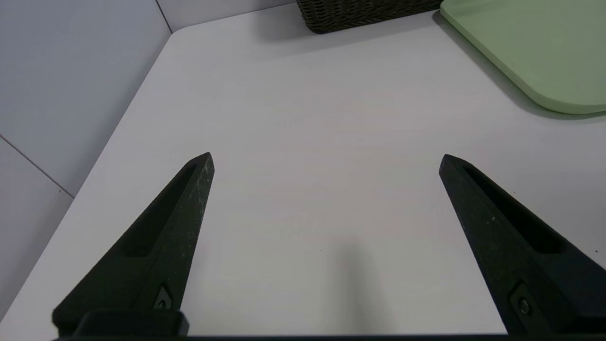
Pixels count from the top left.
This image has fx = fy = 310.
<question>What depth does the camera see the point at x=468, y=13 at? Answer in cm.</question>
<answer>39.1 centimeters, roughly.</answer>
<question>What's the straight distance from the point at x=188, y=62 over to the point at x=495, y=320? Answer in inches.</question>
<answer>Around 19.0 inches.</answer>
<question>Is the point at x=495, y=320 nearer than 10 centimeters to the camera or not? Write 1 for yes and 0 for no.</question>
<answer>0</answer>
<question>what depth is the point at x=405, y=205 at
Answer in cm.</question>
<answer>The camera is 21.5 centimeters from the point at x=405, y=205.</answer>
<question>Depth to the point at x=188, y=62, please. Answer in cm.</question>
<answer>The depth is 46.6 centimeters.</answer>
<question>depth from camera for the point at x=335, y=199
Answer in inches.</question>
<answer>Roughly 9.1 inches.</answer>
